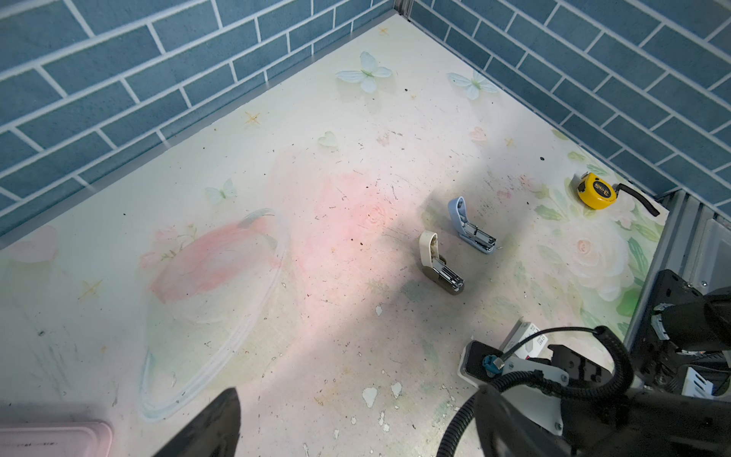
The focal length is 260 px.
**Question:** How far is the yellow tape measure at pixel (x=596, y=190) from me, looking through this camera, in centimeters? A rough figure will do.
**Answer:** 46 centimeters.

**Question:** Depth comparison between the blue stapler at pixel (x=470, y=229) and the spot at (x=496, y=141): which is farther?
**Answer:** The spot at (x=496, y=141).

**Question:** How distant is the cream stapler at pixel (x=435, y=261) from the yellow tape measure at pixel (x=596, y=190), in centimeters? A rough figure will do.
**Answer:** 35 centimeters.

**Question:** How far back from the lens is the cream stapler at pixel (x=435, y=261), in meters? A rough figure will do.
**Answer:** 0.37 meters.

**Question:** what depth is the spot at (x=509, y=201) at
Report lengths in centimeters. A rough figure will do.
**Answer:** 46 centimeters.

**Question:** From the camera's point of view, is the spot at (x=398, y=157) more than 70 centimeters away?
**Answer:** Nope.

